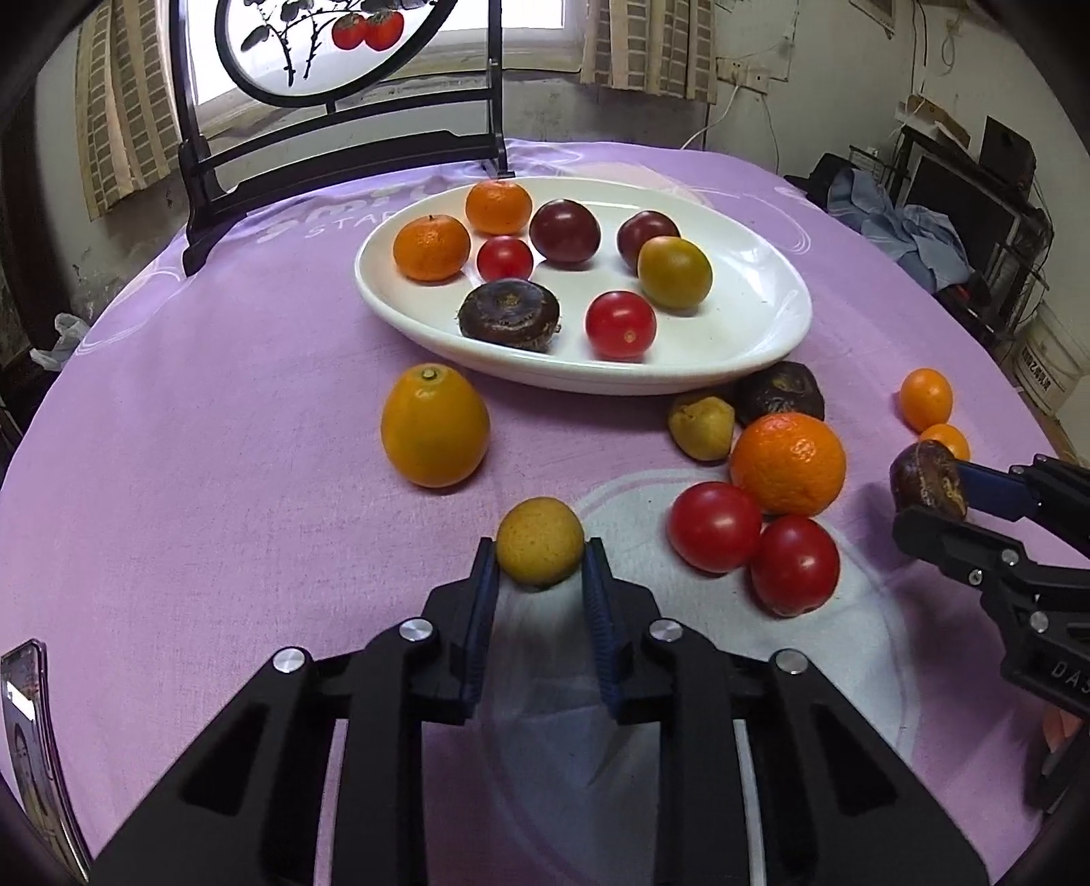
Query: Which object has the greater depth, the white oval plate or the yellow-green fruit @ (539, 540)?
Result: white oval plate
Query: How wide does the hand have to open to take the yellow-green fruit @ (539, 540)? (in cm) Number only.
Result: 2.4
Query: Say the depth of the cherry tomato @ (713, 524). (in cm) Number only.
Result: 11.7
